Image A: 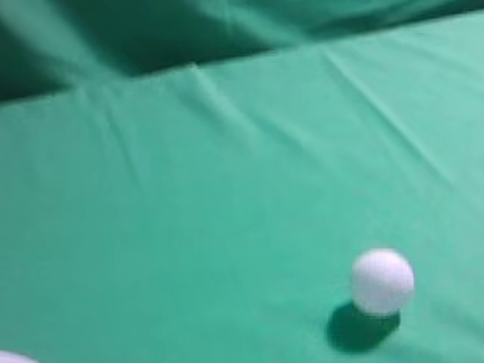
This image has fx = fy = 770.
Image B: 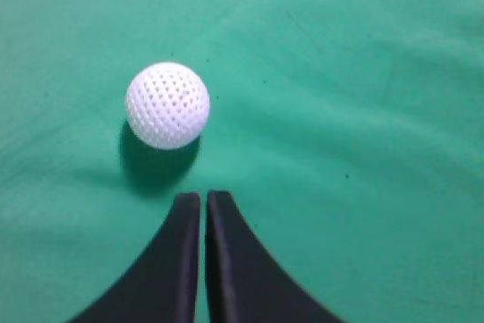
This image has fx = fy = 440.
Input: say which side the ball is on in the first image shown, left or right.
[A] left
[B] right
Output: B
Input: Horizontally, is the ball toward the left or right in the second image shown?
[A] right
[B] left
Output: B
